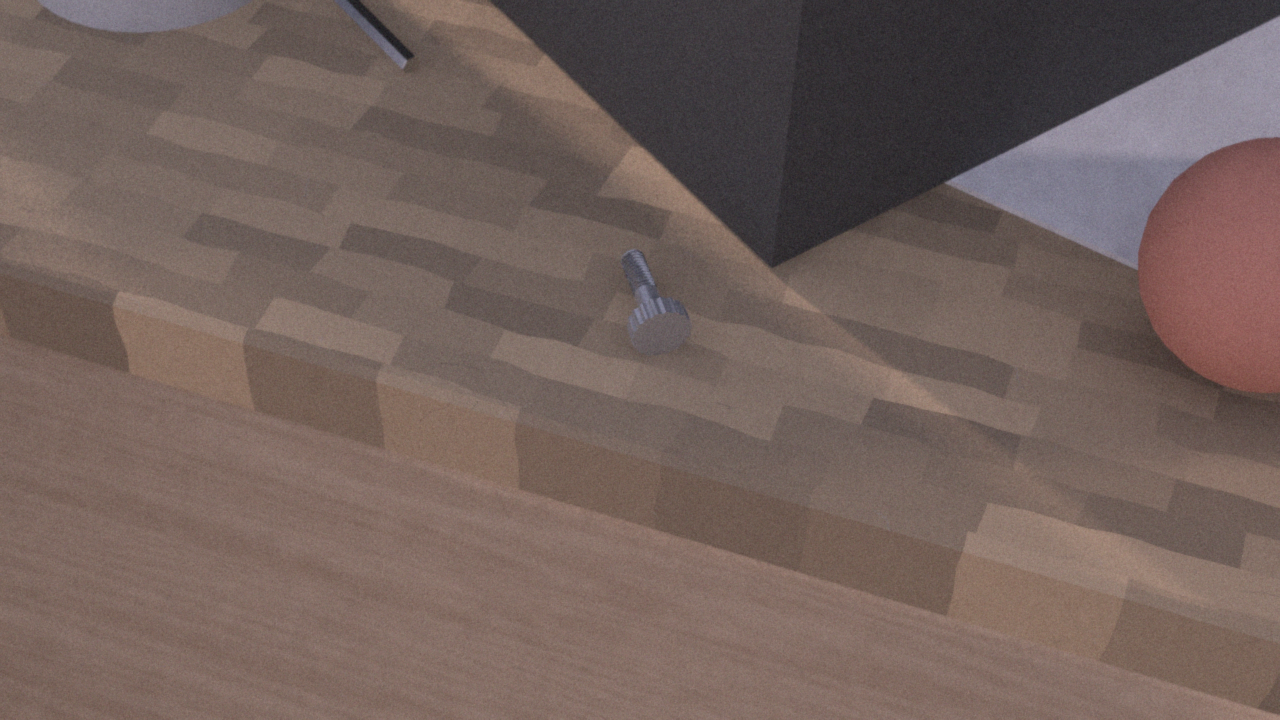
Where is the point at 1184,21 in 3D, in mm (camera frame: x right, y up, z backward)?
(146, 90, -475)

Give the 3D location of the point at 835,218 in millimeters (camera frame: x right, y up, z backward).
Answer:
(48, 35, -434)

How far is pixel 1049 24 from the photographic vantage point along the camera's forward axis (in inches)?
17.18

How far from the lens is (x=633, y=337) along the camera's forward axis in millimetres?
407

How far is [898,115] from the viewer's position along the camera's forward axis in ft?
1.385

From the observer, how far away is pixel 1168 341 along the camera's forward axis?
39.6 cm

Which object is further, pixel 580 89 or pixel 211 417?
pixel 211 417

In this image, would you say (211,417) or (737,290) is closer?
(737,290)

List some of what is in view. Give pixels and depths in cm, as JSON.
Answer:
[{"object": "bolt", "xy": [653, 312], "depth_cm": 40.4}]

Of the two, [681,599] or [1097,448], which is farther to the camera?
[681,599]

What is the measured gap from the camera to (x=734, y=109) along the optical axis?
1.361ft

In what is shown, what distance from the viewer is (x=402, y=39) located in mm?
490

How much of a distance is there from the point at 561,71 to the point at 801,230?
94mm

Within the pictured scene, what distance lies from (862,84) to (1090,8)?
0.076 metres

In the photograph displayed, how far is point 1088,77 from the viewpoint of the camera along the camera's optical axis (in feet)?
1.522

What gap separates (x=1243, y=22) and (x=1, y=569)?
893 millimetres

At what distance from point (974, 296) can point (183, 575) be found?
2.676 feet

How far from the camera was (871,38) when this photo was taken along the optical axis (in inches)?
15.59
